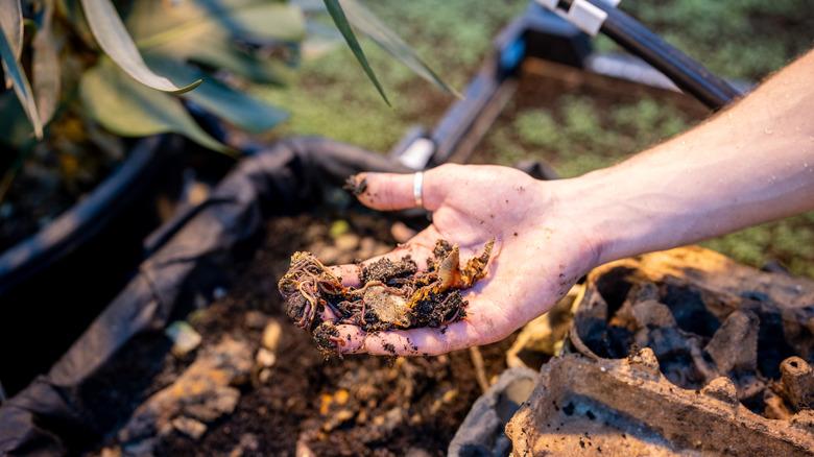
(1) From where this photo was taken, how far away is the green leaf at 137,106?
Solution: Approximately 504 millimetres.
(2) how much further is the surface at 162,11 than the surface at 430,192 from the cam
Solution: Approximately 101 millimetres.
(3) Please report the distance between the lens and the surface at 238,374.
Solution: Approximately 515 millimetres.
